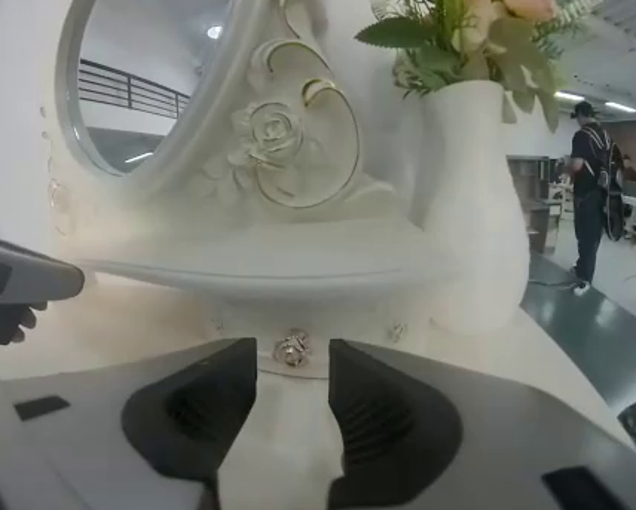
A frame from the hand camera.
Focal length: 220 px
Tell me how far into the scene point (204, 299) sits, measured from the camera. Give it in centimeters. About 15.7 centimeters.
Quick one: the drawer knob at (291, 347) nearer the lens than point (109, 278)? Yes.
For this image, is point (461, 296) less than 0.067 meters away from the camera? No.
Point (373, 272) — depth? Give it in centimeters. About 11.5 centimeters.
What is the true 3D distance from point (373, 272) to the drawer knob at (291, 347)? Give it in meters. About 0.074 meters.
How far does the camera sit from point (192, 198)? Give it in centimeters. About 25.2 centimeters.
